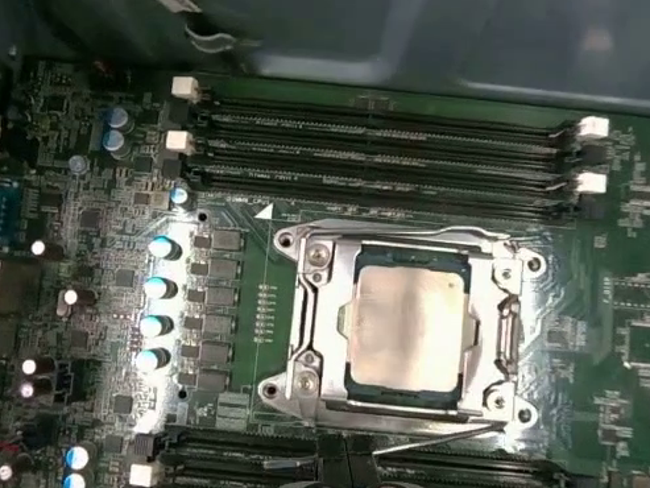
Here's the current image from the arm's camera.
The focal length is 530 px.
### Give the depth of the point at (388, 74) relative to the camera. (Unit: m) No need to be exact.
approx. 0.20 meters

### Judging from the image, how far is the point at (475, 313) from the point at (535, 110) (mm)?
approx. 82 millimeters

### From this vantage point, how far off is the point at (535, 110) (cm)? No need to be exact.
approx. 20 centimeters

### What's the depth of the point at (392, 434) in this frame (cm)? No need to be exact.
approx. 19 centimeters

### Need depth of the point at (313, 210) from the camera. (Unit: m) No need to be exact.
approx. 0.20 meters

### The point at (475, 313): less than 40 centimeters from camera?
yes

